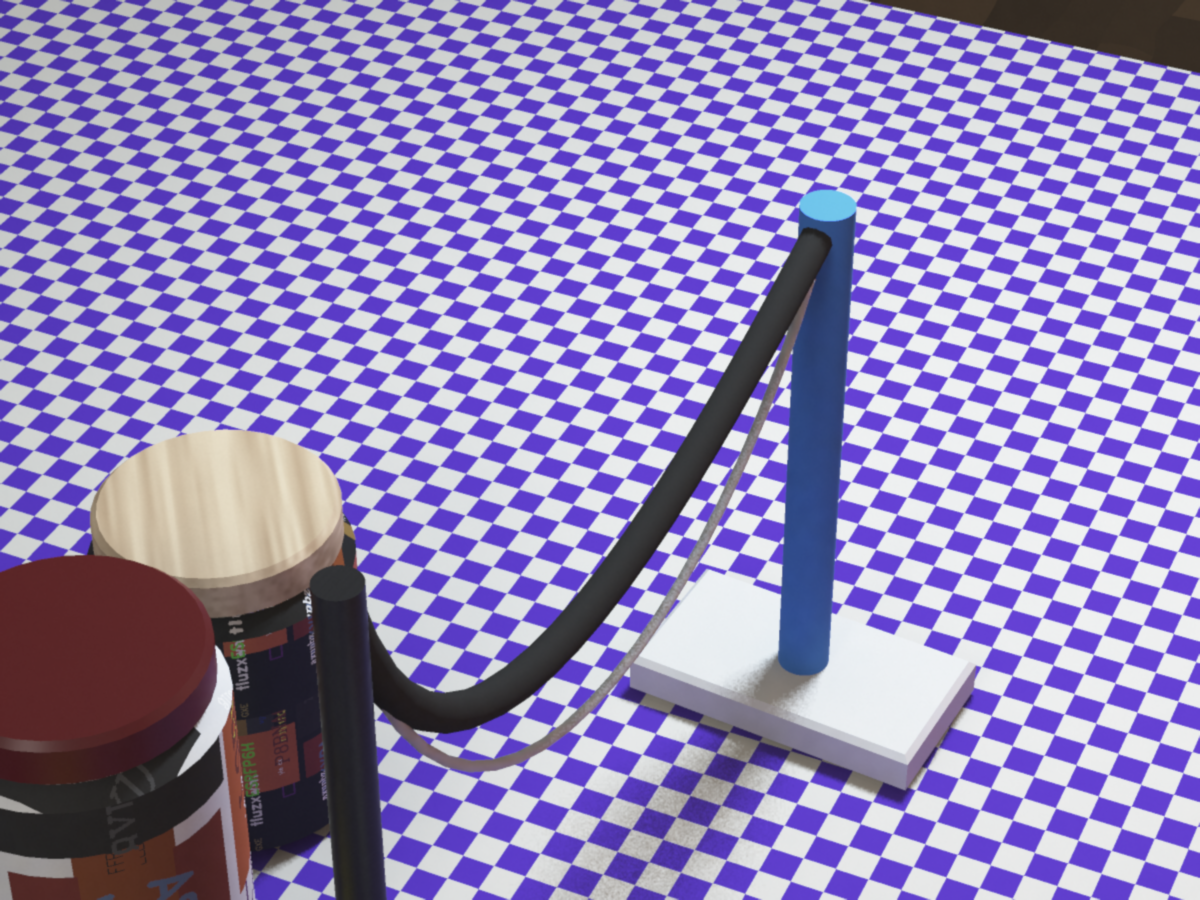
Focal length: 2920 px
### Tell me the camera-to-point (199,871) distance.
approximately 76.7cm

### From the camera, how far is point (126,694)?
approximately 73.7cm

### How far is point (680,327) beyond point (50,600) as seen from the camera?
approximately 35.5cm

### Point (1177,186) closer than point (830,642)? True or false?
false

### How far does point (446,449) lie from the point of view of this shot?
approximately 106.1cm

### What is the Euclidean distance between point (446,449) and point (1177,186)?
approximately 34.2cm

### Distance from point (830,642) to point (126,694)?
approximately 29.2cm

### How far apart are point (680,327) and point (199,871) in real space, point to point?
approximately 41.1cm

